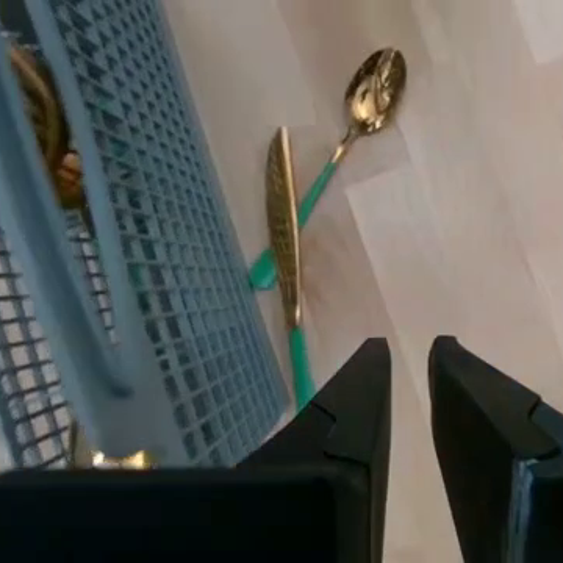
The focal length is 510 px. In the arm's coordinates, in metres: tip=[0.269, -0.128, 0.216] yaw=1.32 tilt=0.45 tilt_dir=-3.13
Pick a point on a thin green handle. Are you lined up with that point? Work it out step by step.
Thin green handle: at (316, 190)
Going straight down, the gripper lands at: (415, 334)
Offset right in the picture ≈ -0.063 m
Offset up in the picture ≈ 0.094 m
Picture right, in the arm's axes = (cos(yaw), sin(yaw)) = (cos(1.32), sin(1.32)) = (0.248, 0.969)
Picture up, in the arm's axes = (-sin(yaw), cos(yaw)) = (-0.969, 0.248)
Move = offset right × picture right + offset up × picture up = -0.063 × (0.248, 0.969) + 0.094 × (-0.969, 0.248) = (-0.107, -0.038) m
Target = tip + move = (0.269, -0.128) + (-0.107, -0.038) = (0.162, -0.166) m
Distance to move = √((-0.107)² + (-0.038)²) = 0.114 m
Lined up (within 0.02 m)? 0.114 ≥ 0.02, so no
